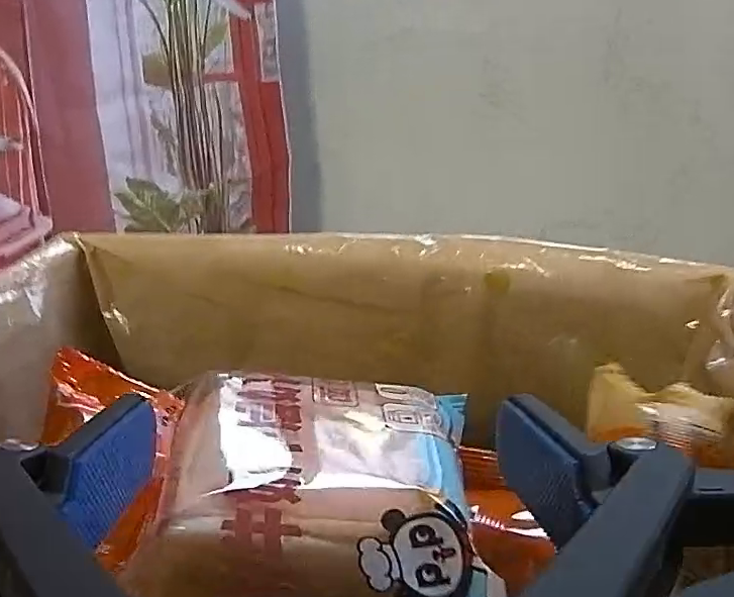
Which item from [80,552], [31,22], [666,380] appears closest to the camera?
[80,552]

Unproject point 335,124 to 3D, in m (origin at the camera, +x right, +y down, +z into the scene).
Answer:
(-0.063, -0.356, 1.520)

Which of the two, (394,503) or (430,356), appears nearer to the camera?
(394,503)

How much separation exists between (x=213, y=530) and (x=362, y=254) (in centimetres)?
16.7

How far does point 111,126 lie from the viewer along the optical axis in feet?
3.591

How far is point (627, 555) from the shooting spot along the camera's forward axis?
71 millimetres

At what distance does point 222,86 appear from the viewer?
4.029 ft

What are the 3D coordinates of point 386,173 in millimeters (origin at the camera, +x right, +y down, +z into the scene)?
(40, -257, 1540)

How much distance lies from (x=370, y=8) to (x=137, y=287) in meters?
1.214

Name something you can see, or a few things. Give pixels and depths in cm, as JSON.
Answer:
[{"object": "bread packet", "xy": [317, 501], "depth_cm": 14.7}]

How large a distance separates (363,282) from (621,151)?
1.235 m

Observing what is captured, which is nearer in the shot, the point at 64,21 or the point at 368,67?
the point at 64,21

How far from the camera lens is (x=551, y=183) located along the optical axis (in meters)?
1.458

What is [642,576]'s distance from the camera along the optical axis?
70mm

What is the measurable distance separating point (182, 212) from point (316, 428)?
1.121m

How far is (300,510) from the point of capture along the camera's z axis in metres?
0.145

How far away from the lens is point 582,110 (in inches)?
54.20

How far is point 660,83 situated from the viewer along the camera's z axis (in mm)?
1309
